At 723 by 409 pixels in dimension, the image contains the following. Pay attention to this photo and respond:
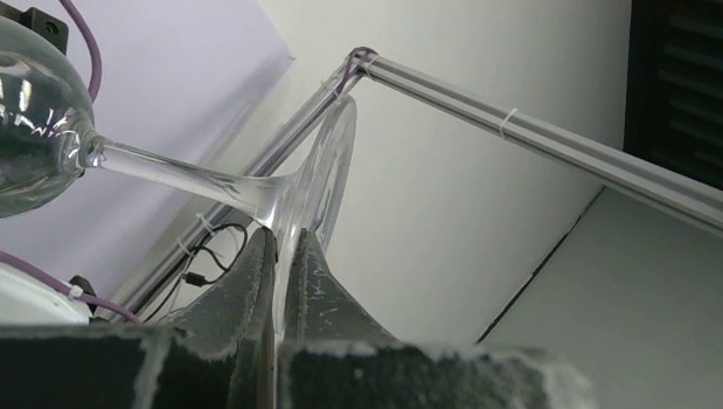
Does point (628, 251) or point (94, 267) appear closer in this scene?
point (94, 267)

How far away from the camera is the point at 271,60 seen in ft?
2.890

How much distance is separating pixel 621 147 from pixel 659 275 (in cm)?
64.2

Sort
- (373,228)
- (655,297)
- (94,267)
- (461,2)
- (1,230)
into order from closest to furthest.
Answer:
(1,230)
(94,267)
(461,2)
(373,228)
(655,297)

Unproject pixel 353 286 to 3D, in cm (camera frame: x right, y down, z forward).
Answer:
(-2.8, 24.2, 151.3)

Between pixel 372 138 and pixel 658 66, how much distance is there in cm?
150.5

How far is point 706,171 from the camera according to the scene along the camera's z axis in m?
2.447

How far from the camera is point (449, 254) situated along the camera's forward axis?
185.9cm

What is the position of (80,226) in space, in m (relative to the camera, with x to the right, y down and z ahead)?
(-0.428, 0.033, 0.727)

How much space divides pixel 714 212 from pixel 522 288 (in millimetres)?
2226

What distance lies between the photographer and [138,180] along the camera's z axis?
768mm

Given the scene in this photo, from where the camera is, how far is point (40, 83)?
0.142 meters

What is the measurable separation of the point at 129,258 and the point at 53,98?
74.7cm

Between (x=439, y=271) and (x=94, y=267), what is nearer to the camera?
(x=94, y=267)

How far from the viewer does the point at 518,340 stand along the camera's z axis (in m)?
2.551

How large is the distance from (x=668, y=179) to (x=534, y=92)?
1.253 meters

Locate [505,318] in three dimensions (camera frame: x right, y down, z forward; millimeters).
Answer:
(709, 565, 2629)

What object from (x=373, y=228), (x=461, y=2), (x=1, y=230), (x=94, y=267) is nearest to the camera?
(x=1, y=230)

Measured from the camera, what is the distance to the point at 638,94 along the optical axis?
233.3 cm

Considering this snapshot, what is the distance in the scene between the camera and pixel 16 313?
364mm

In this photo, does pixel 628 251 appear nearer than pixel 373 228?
No

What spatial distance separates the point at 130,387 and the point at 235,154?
0.917m

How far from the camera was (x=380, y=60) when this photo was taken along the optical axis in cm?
81.6
